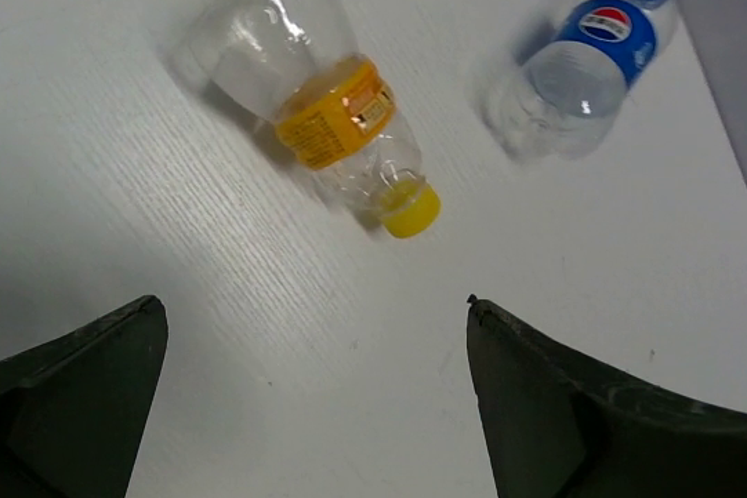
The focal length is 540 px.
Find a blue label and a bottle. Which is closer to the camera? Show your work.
Blue label: pixel (609, 24), depth: about 30.3 cm
Bottle: pixel (275, 43), depth: about 23.6 cm
Depths: 23.6 < 30.3
Closer to the camera: bottle
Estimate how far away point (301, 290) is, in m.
0.290
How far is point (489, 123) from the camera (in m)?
0.334
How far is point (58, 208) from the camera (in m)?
0.240
